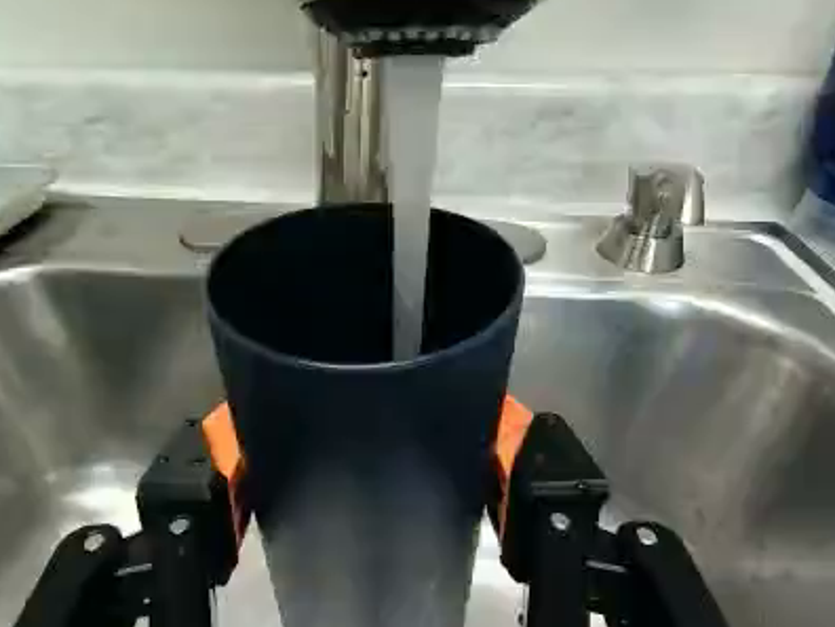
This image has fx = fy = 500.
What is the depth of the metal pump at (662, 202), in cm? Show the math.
True size ~ 7.1 cm
Edge pixels: (633, 272), (679, 163)
Size in pixels = sqrt((679 - 633)**2 + (272 - 163)**2) = 118 px
Depth = focal length * true size / size in pixels = 500 * 7.1 / 118 = 30.1 cm
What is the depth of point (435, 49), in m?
0.101
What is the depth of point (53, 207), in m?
0.410
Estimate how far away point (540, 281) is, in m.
0.319
